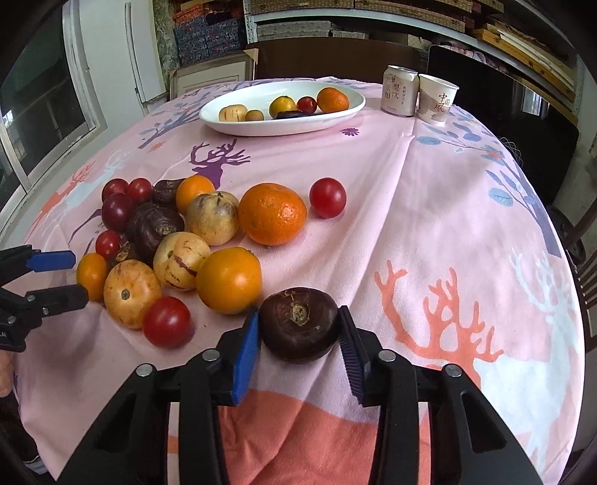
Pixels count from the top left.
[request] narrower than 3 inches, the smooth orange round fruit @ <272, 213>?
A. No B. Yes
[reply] B. Yes
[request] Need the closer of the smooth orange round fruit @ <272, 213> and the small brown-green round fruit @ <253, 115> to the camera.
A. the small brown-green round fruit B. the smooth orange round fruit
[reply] B. the smooth orange round fruit
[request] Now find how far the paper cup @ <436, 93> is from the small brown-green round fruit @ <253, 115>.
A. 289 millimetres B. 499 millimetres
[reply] A. 289 millimetres
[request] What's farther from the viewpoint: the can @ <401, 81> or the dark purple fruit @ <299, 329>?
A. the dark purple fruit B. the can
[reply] B. the can
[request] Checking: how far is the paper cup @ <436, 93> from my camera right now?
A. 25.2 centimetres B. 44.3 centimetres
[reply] A. 25.2 centimetres
